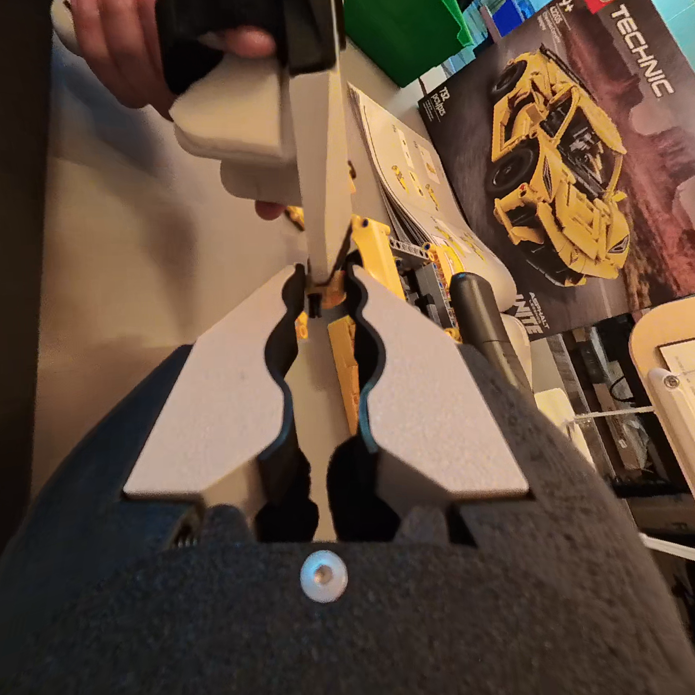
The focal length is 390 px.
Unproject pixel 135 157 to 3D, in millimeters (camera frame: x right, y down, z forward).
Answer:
(-106, -96, 181)

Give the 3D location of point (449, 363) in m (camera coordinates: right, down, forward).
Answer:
(0.023, 0.003, 0.091)

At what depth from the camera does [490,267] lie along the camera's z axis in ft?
1.412

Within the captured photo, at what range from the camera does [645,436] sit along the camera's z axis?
341.5 centimetres

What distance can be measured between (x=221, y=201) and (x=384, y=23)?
38.8 centimetres

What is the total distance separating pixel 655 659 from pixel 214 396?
75mm

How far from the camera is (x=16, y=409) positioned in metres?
0.114

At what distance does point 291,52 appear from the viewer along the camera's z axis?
10.8 cm

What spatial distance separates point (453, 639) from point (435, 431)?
3.3 centimetres

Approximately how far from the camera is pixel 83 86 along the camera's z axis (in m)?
0.170

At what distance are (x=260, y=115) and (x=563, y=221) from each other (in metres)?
0.466

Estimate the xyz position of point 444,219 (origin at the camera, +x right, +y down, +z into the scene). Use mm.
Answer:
(113, -154, 449)

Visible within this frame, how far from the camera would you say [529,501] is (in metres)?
0.066

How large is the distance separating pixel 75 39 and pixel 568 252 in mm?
505

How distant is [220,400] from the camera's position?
8.0 centimetres

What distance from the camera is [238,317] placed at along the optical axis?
0.103 meters

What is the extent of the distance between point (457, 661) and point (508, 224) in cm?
53.9

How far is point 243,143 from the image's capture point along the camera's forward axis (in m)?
0.119
